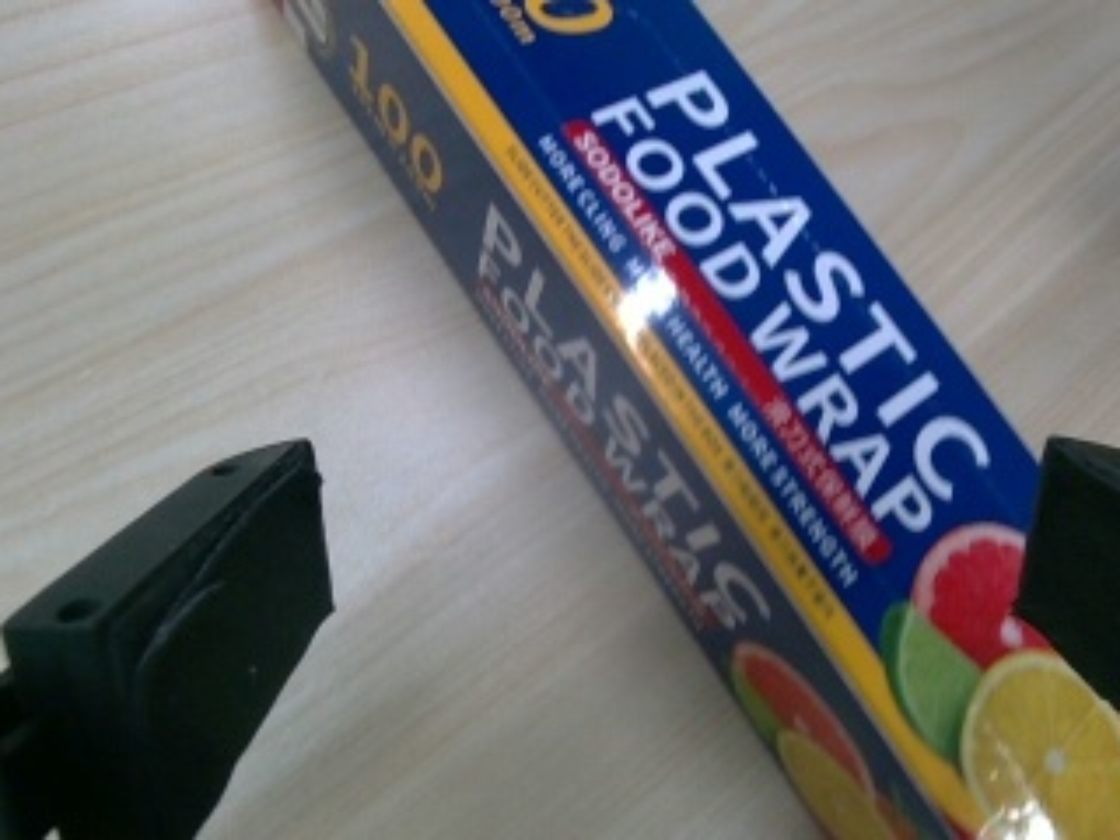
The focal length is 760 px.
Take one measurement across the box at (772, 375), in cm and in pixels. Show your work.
Physical size: about 6.8 cm
Endpoints: (601, 489), (904, 288)
Size in pixels = sqrt((904 - 601)^2 + (489 - 288)^2) = 364 px
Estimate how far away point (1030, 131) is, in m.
0.224
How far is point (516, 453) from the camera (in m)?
0.162
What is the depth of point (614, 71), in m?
0.129
